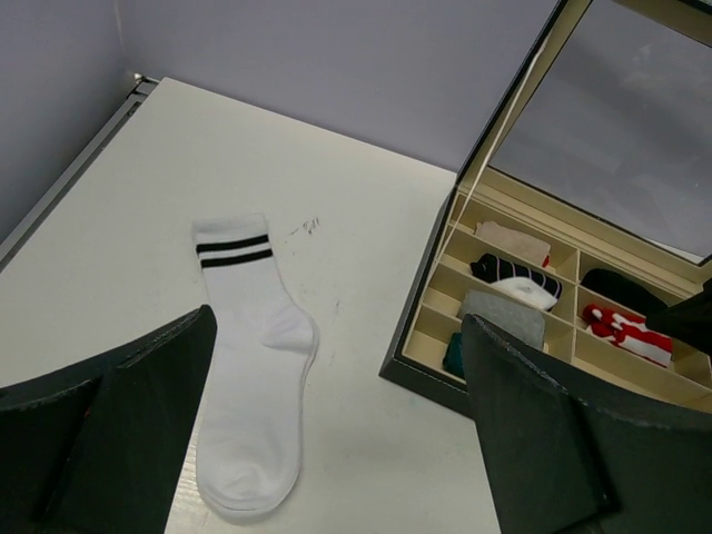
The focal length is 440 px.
If you measured from the camera, would the surface at column 319, row 358 or the surface at column 104, row 97 be closer?
Answer: surface at column 319, row 358
If you measured from the camera, would the surface at column 226, row 100 or the surface at column 159, row 381 be closer?
Answer: surface at column 159, row 381
If you measured from the camera, would the surface at column 492, row 59 or the surface at column 238, row 359 be closer?
Answer: surface at column 238, row 359
What's the depth to the surface at column 482, row 154 (m)?
Answer: 0.492
How much distance lies between the surface at column 226, row 100 and the surface at column 104, row 97, point to point (m)?
Answer: 0.151
